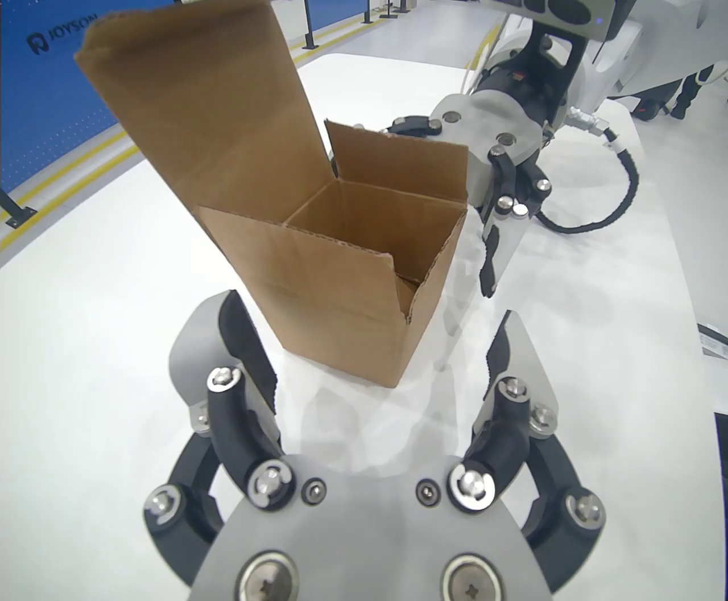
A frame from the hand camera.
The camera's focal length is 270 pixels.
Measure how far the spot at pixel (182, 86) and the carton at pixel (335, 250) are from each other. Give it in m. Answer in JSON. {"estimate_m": 0.079}
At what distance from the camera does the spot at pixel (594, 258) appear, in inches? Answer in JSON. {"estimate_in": 9.0}
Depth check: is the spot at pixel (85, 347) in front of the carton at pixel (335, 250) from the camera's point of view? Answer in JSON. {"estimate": false}
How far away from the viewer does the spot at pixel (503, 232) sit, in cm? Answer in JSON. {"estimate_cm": 15.3}
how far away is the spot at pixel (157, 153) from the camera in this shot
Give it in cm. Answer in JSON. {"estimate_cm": 8.5}
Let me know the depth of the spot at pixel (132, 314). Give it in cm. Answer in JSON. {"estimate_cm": 20.2}
